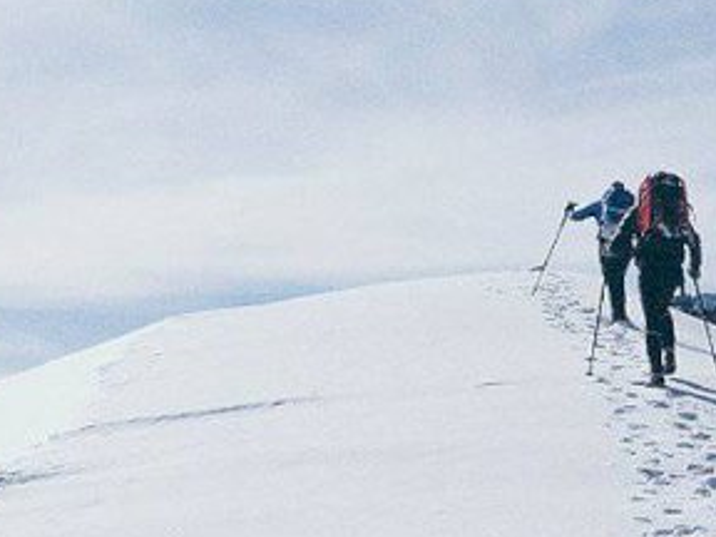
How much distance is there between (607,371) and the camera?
57.1 feet

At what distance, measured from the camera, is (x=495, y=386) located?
16.8 metres

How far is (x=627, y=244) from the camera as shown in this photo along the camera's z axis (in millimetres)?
18985

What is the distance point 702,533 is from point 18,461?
683 cm

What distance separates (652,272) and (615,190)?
9.50 ft

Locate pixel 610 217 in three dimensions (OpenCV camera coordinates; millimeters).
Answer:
(2954, -603, 19098)

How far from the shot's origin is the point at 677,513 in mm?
10467

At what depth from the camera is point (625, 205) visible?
18.9m

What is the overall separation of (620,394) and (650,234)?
5.59ft

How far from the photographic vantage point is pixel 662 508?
10.6m

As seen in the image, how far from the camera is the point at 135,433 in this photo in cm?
1594

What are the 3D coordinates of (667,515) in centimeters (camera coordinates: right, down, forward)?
(199, 159, 1038)

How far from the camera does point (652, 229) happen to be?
53.6 ft

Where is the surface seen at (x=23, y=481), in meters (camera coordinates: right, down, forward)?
(-2.69, 1.73, 13.68)

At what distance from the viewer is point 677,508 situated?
10629 mm
